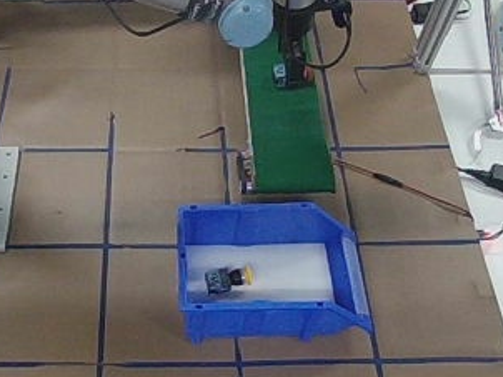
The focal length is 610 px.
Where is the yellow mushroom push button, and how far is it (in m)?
(219, 281), 1.079 m
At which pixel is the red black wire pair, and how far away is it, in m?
(383, 179), 1.251 m
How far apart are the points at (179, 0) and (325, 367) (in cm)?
62.9
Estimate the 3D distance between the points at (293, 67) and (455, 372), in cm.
59.3
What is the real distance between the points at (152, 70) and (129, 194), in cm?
35.2
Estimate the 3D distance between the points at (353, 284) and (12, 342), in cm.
60.6
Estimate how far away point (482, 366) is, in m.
1.05
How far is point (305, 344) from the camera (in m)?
1.07
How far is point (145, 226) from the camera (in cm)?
120.2
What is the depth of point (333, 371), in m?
1.05
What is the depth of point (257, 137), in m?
1.22
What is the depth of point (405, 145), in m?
1.29
